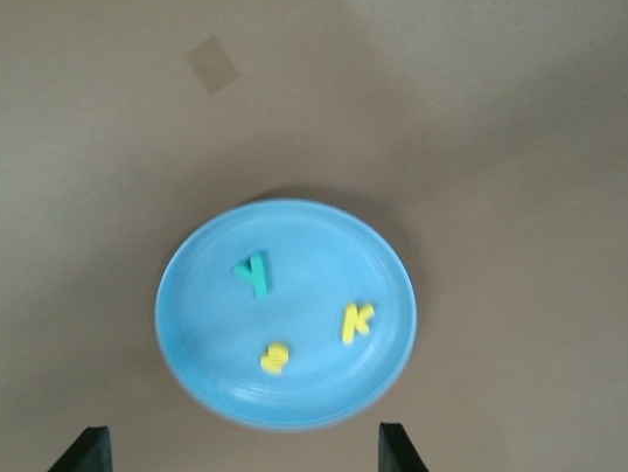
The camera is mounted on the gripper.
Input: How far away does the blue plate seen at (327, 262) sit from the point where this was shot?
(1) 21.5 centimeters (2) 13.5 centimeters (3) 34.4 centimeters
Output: (3)
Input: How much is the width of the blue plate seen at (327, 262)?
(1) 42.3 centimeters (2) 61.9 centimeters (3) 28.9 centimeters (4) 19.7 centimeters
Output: (4)
